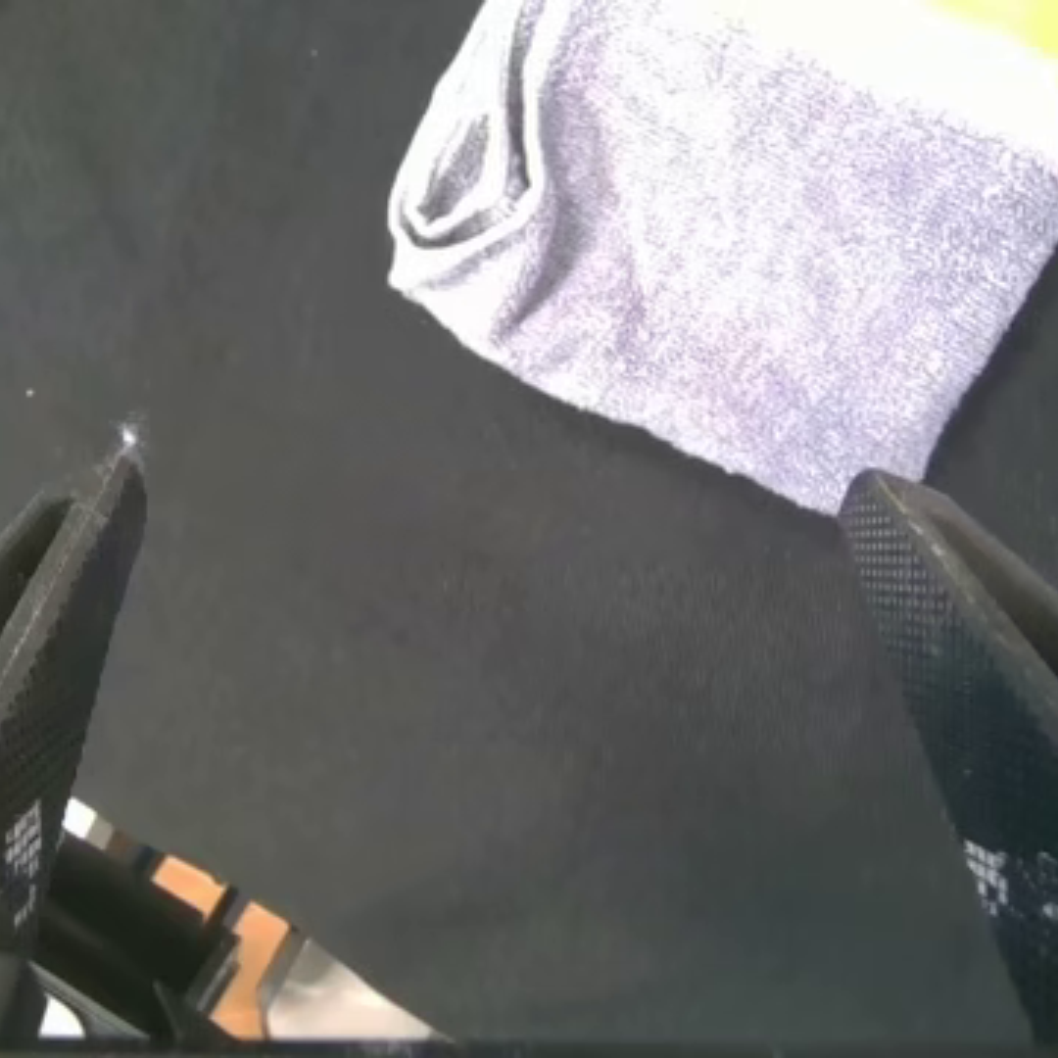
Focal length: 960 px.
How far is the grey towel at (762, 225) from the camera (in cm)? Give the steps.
Physical size ≈ 16.1 cm
Edges: (440, 85), (1003, 330)
Apparent size = sqrt((1003 - 440)^2 + (330 - 85)^2) = 614 px
Depth = focal length * physical size / apparent size = 960 * 16.1 / 614 = 25.2 cm
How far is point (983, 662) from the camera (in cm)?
9.5
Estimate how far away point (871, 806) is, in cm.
31.4
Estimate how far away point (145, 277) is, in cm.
33.1
